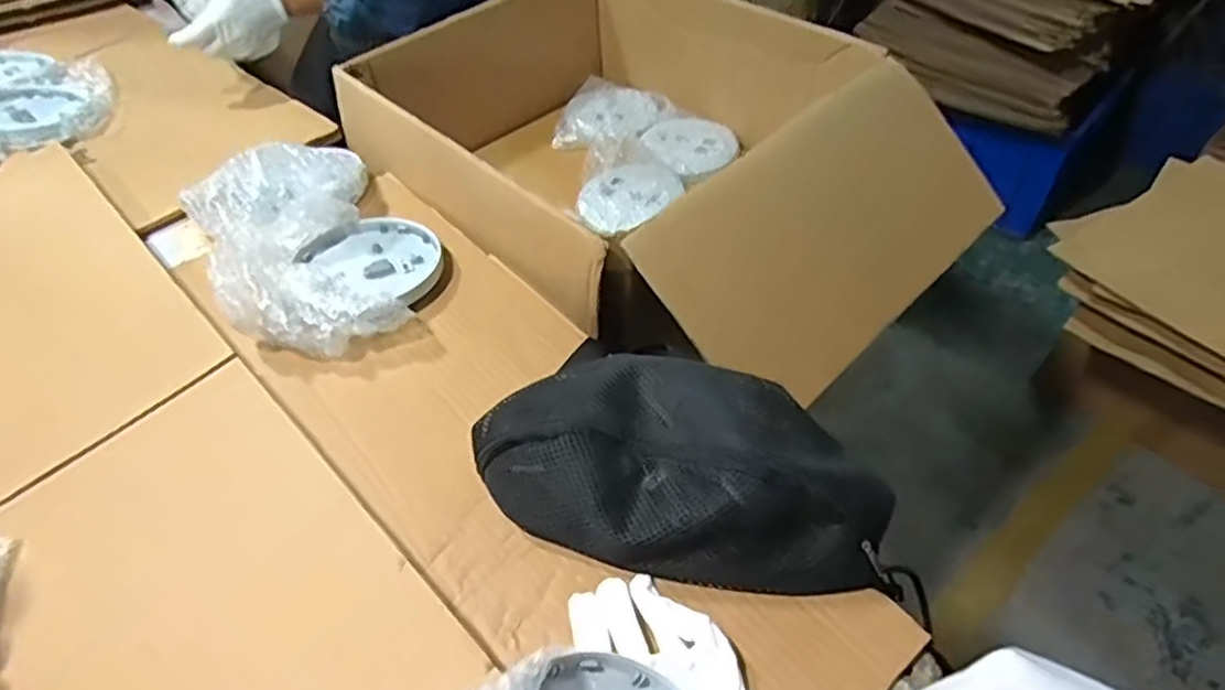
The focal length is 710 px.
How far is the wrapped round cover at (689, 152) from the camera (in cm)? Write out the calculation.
Endpoints: (639, 141), (738, 141)
Physical size ≈ 13.6 cm
Size in pixels = 738 − 639 = 99 px
Depth = focal length × physical size / size in pixels = 710 × 13.6 / 99 = 97.5 cm
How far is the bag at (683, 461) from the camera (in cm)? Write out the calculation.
Endpoints: (473, 428), (892, 511)
Physical size ≈ 29.2 cm
Size in pixels = √((892 − 473)² + (511 − 428)²) = 427 px
Depth = focal length × physical size / size in pixels = 710 × 29.2 / 427 = 48.6 cm
